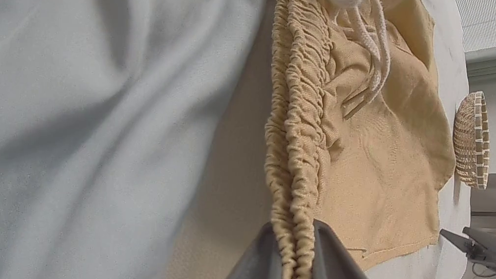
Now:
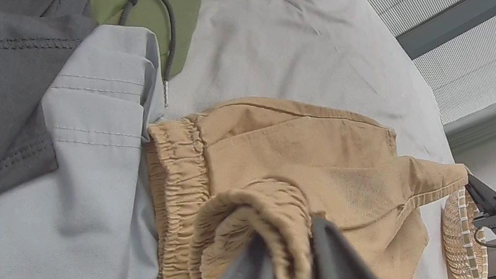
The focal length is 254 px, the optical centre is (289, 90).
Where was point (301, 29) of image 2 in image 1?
out of view
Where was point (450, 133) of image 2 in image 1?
[467, 60]
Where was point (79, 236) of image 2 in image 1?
out of view
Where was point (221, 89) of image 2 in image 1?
out of view
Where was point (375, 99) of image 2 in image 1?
out of view
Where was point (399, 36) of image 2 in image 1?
out of view
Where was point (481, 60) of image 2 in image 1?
out of view
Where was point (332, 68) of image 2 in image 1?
out of view
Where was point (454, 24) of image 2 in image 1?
out of view
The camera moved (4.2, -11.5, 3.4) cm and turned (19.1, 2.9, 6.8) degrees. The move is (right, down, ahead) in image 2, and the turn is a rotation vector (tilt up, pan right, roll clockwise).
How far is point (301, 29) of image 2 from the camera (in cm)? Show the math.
Same point in image 1: out of view, so can't triangulate
Depth by eye ≈ 40.1 cm
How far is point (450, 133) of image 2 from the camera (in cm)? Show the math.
Same point in image 1: (467, 60)
Lens distortion: too large to triangulate
Depth by eye ≈ 168.5 cm
